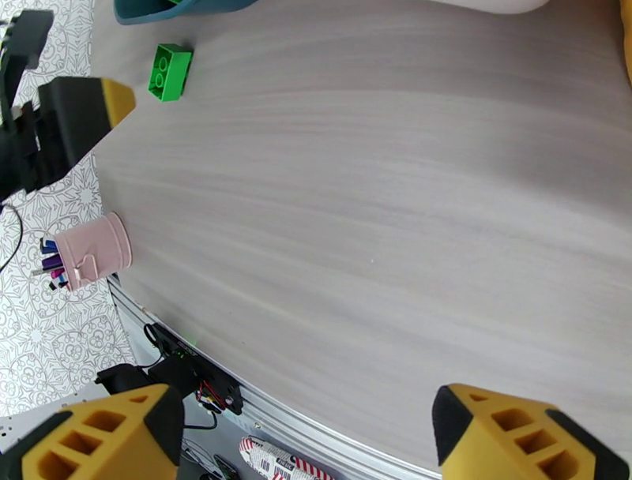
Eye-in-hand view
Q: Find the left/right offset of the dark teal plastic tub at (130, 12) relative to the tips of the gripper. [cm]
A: left by 15.5
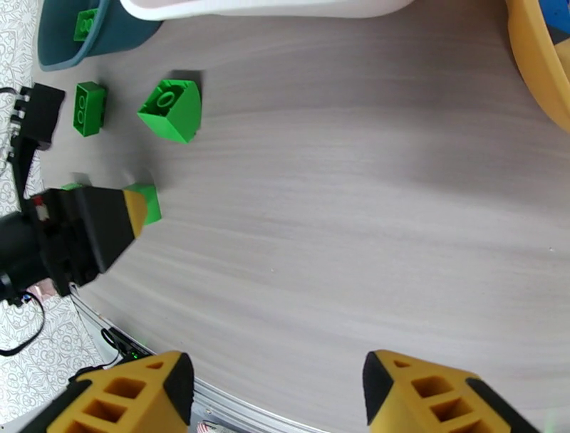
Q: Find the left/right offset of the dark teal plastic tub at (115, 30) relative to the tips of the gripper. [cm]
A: left by 10.8
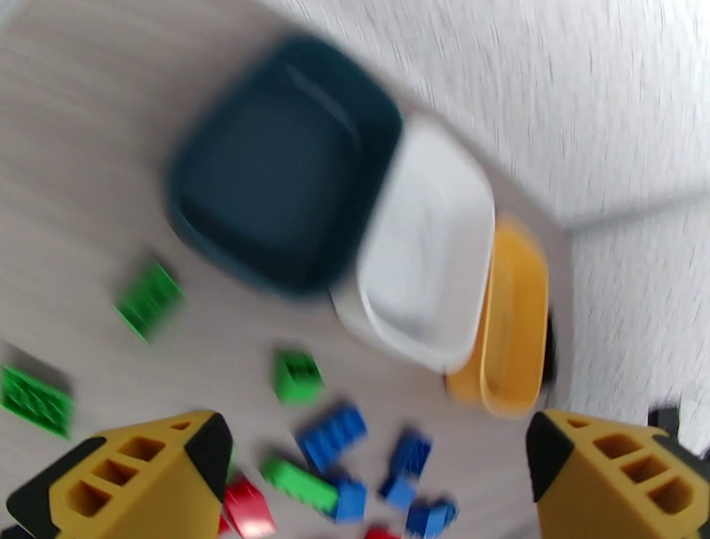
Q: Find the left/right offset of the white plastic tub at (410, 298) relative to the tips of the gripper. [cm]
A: right by 5.0
